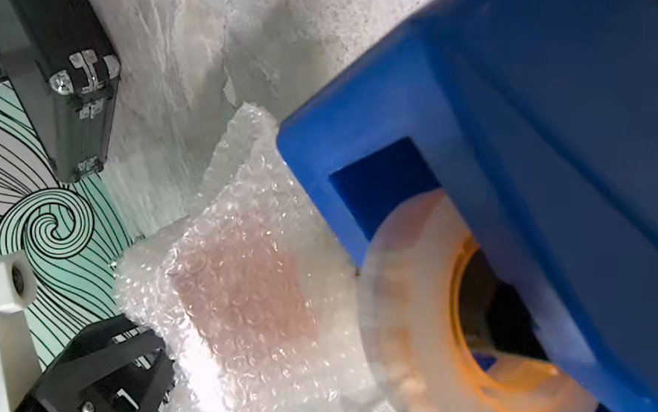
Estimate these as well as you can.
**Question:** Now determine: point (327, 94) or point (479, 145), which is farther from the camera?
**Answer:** point (327, 94)

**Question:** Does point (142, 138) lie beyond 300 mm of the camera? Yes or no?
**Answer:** Yes.

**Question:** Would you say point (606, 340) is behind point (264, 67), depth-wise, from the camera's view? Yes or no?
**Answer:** No.

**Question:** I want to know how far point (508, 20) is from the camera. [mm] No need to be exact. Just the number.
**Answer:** 83

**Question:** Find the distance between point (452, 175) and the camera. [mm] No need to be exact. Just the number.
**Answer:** 83

